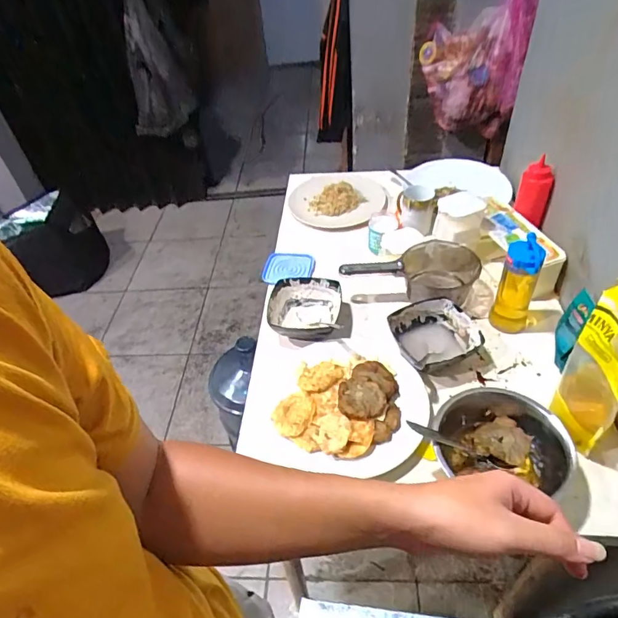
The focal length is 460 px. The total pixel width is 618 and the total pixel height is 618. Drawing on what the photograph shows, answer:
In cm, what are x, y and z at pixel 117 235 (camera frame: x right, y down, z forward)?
(-105.7, -40.7, 255.0)

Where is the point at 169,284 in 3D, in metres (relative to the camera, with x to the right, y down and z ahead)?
(-0.679, -0.118, 2.244)

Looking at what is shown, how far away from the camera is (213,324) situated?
2035mm

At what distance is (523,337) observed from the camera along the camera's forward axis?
0.873m

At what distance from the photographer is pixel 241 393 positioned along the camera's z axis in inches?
49.82

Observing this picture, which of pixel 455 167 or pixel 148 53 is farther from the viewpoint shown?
pixel 148 53

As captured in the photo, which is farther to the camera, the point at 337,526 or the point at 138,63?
the point at 138,63

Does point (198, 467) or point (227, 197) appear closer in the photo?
point (198, 467)

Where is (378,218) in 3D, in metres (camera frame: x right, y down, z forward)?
(0.161, -0.209, 1.069)

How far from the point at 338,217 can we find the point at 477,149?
1292 mm

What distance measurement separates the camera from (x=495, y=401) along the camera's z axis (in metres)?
0.724

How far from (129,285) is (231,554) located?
212.2 cm

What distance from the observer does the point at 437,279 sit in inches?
38.62

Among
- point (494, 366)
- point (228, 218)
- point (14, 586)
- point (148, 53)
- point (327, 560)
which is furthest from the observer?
point (228, 218)

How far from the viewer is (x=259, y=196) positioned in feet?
8.510

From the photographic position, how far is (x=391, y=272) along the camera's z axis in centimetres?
91.8

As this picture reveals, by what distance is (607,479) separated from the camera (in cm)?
65.8

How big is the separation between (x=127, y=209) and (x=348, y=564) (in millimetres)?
2150

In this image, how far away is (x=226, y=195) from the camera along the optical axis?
104.06 inches

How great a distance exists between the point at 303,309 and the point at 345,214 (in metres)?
0.380

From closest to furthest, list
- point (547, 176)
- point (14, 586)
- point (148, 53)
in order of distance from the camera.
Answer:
point (14, 586) → point (547, 176) → point (148, 53)

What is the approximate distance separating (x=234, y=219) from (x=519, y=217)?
1783 mm

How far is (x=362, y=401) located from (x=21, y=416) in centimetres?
58.9
